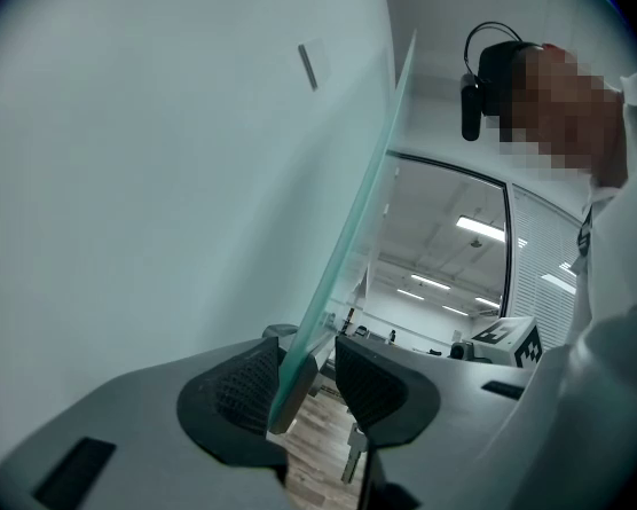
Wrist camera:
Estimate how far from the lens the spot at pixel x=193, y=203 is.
15.1 cm
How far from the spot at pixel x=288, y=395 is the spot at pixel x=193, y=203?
19.6 cm
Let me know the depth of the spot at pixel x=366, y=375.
7.0 cm
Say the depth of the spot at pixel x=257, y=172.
21.3 cm
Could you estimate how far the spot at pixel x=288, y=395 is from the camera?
10.0 cm
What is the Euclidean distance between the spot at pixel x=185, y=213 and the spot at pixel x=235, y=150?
9.3 cm
